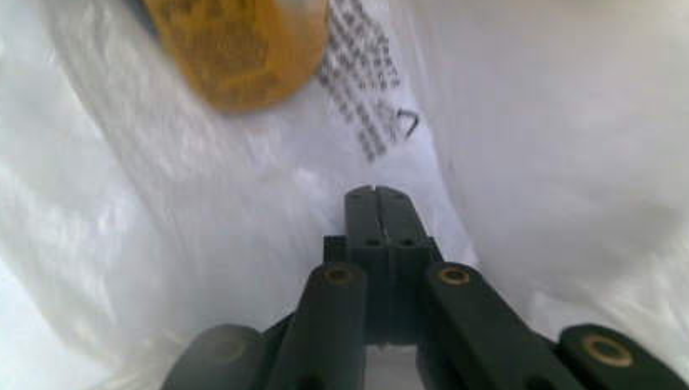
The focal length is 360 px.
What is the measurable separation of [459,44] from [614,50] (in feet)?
0.204

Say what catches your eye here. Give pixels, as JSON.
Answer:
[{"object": "orange bottle", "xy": [239, 45]}, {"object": "plastic bag", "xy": [531, 120]}]

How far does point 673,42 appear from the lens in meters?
0.133

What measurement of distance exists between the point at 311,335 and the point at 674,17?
0.556 ft

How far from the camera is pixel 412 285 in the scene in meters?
0.081

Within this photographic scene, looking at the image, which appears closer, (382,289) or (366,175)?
(382,289)

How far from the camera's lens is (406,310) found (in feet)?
0.265

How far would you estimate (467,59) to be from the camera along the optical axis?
0.423 ft

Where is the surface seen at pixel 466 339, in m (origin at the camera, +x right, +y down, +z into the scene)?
(0.019, 0.022, 0.056)

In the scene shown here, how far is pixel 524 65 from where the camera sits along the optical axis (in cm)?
14.1

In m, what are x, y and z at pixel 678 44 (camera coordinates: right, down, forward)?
(0.122, -0.055, 0.133)

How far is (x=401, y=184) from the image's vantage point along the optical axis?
0.128 metres

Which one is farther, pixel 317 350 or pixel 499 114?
pixel 499 114

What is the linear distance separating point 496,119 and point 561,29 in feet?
0.152

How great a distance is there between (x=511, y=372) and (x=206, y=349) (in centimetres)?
4.4

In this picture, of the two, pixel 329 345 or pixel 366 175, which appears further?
pixel 366 175

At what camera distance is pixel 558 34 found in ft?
0.453

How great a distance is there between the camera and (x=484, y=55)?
0.134 meters
